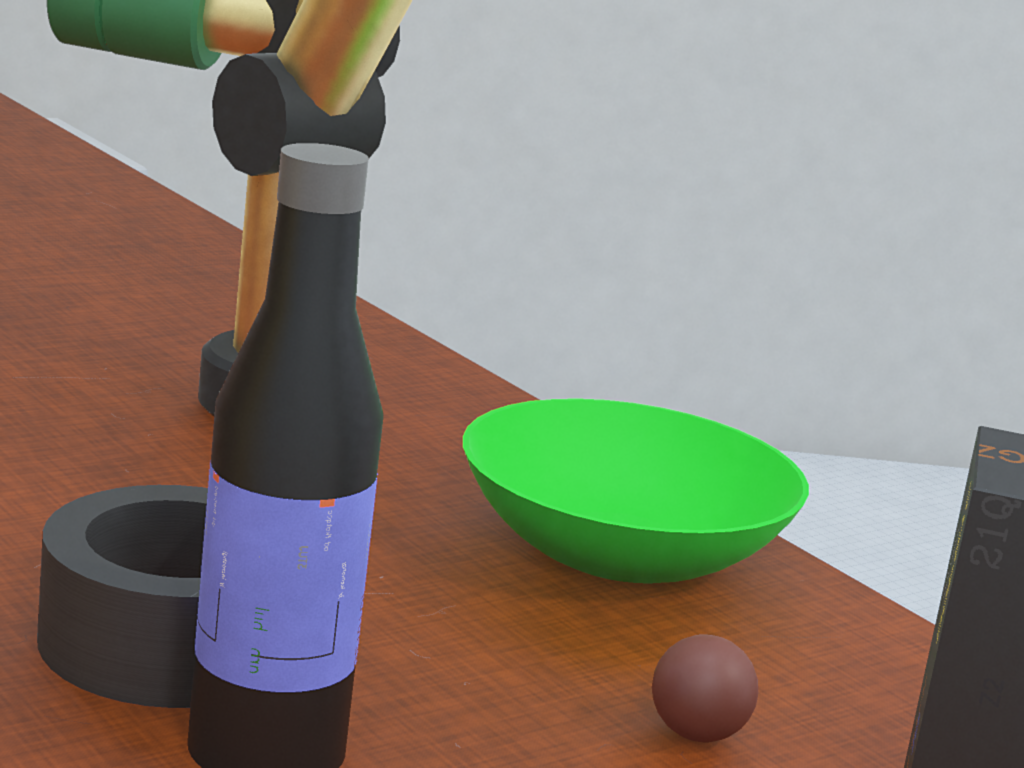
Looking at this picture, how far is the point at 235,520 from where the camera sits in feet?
2.253

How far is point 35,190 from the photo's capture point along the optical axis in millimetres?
1458

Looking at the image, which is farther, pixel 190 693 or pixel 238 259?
pixel 238 259

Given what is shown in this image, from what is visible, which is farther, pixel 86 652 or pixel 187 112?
pixel 187 112

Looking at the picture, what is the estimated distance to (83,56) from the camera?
11.008 ft

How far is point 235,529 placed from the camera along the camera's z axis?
688mm

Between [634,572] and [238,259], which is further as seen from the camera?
[238,259]

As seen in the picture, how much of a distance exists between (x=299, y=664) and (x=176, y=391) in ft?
1.376

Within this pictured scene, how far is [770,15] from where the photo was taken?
341.0 centimetres

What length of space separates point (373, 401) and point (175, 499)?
6.93 inches

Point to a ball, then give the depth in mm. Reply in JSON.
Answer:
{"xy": [705, 688], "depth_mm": 768}

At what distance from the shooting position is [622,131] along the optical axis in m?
3.462

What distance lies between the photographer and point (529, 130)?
345.0 centimetres

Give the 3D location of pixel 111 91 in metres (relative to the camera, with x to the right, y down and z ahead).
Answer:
(-0.692, -0.505, 3.378)

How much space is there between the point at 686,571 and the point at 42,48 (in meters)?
2.683

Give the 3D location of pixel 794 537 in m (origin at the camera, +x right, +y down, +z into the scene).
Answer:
(0.475, 0.258, 3.291)

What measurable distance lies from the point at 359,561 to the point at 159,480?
0.293m

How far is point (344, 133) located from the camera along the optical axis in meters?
1.020
